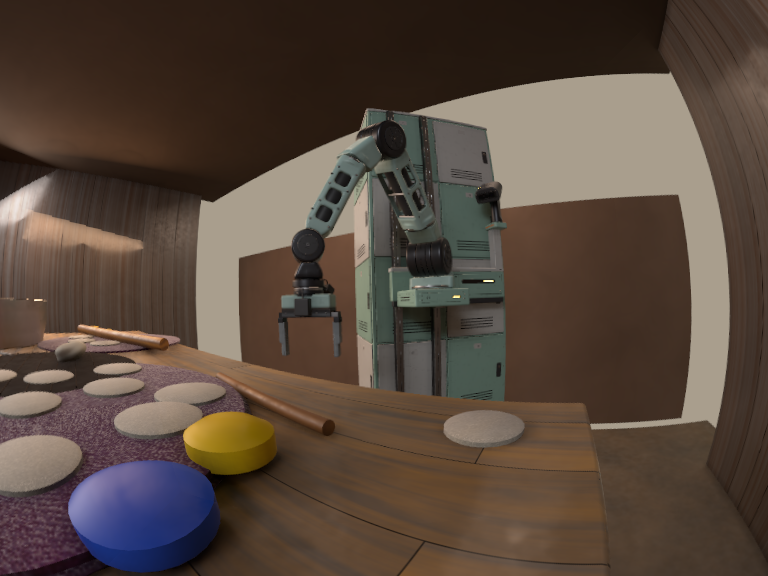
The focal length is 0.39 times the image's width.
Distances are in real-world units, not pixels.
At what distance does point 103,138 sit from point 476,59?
288.6cm

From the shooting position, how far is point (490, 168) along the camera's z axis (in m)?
1.179

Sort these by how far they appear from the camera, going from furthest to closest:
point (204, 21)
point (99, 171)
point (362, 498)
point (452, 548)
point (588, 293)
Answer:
point (99, 171) → point (588, 293) → point (204, 21) → point (362, 498) → point (452, 548)

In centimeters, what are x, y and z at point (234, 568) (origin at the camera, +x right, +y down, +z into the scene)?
(-10.7, 20.2, 12.9)

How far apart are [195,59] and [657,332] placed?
3364 millimetres

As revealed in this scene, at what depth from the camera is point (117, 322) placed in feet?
7.427

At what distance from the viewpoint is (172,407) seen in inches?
14.74

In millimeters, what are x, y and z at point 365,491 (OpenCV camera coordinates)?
(-19, 205, 255)

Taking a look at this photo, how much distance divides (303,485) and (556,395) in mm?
2106

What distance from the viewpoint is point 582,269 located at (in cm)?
175.3

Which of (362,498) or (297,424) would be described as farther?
(297,424)

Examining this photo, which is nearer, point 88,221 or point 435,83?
point 435,83

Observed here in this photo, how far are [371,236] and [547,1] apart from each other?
1.474 meters

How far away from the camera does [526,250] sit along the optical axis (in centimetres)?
196.9

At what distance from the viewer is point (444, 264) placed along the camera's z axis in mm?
864

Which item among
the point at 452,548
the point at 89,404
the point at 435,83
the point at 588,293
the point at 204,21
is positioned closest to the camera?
the point at 452,548

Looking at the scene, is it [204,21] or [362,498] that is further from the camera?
[204,21]

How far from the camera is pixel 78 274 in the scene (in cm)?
188.9

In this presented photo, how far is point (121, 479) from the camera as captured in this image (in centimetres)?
14.5

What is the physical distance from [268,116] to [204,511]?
7.737 feet

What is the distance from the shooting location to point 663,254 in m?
1.420

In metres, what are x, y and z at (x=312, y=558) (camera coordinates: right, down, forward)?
(-0.053, 0.201, 0.155)

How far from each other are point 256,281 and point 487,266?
3.156 meters
